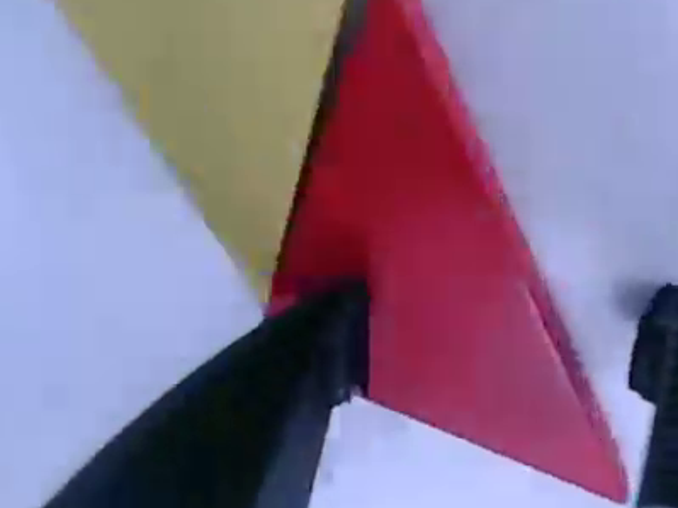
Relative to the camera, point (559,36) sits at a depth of 11.2 cm.
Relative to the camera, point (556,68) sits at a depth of 11.5 cm.
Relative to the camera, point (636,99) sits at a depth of 11.3 cm.
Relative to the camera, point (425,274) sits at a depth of 13.9 cm.
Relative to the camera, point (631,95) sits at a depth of 11.3 cm.
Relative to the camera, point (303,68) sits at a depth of 12.3 cm.
